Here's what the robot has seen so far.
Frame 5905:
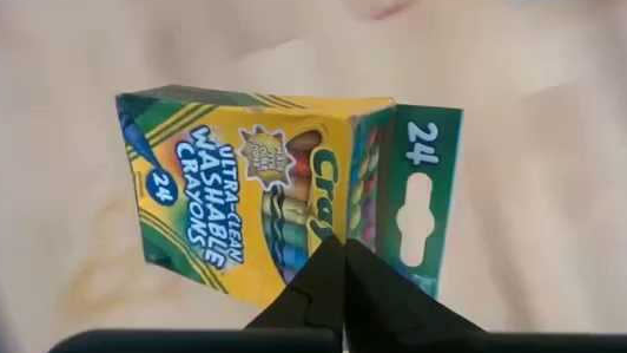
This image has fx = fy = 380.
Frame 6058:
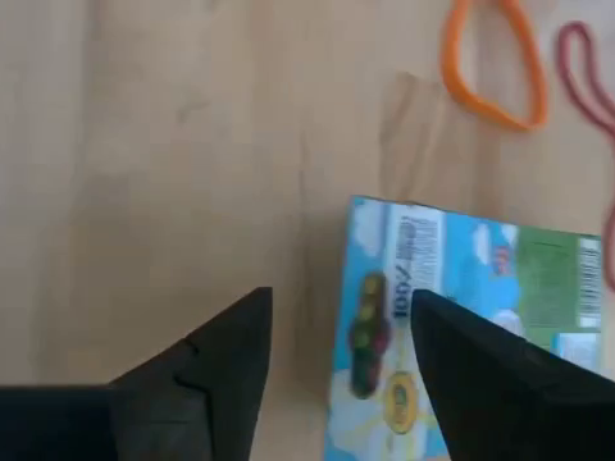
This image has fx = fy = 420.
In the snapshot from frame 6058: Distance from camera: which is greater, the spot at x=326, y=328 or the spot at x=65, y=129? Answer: spot at x=326, y=328
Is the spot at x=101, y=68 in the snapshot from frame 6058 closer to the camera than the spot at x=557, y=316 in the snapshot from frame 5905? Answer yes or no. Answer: Yes.
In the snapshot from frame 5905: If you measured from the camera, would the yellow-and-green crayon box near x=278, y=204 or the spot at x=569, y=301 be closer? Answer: yellow-and-green crayon box near x=278, y=204
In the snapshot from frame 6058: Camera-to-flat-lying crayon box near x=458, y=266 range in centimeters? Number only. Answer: 11.8
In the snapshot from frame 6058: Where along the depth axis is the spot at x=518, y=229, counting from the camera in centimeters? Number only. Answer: 13.1
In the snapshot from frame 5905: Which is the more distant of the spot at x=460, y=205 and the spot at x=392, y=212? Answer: spot at x=460, y=205
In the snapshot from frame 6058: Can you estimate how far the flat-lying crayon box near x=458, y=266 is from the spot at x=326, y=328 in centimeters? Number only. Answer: 4.5
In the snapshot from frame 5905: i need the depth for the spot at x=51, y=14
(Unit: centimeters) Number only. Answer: 23.8
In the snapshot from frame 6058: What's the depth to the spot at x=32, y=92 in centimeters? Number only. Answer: 10.1
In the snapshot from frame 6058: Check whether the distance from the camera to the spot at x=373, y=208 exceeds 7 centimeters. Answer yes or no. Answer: Yes.
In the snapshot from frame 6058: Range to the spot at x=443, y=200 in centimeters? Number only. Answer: 15.9
